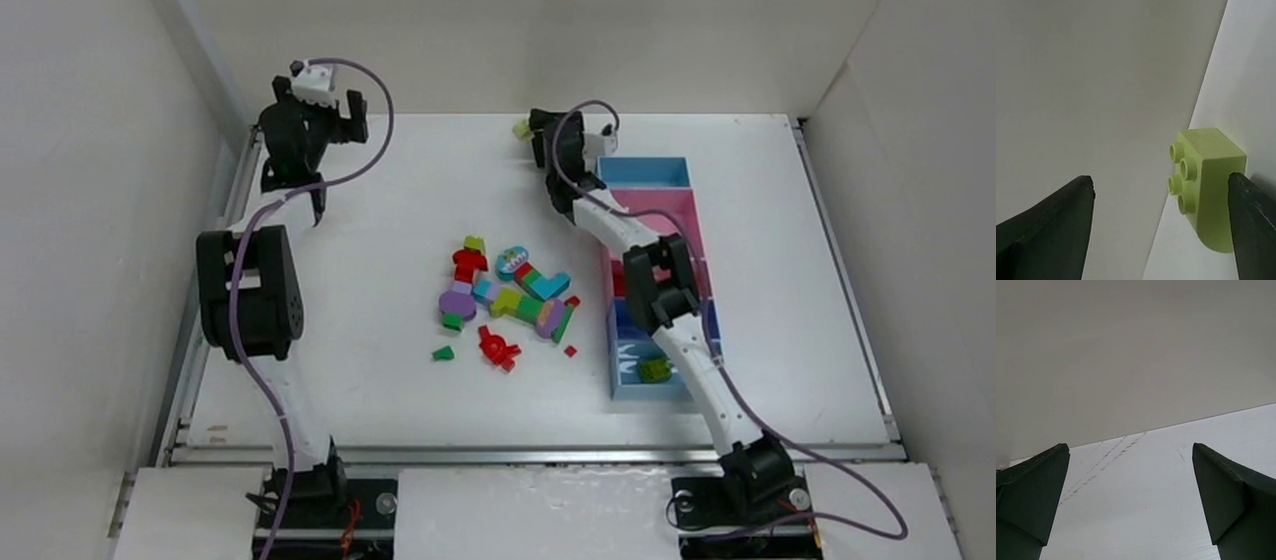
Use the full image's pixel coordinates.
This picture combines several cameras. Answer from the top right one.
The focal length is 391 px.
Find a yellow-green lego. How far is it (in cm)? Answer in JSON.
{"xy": [1210, 187], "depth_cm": 15.6}
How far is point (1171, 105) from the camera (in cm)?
20.6
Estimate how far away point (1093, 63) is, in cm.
17.2
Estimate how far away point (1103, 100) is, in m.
0.190
